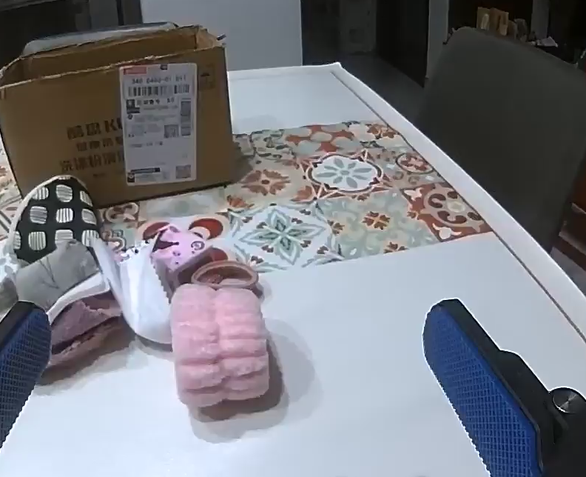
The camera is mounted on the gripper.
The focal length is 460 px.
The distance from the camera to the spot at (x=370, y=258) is 38.8 centimeters.
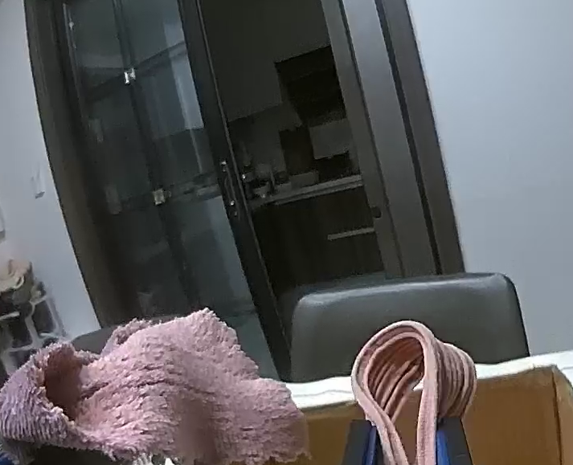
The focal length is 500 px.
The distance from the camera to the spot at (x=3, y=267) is 221.8 centimeters.
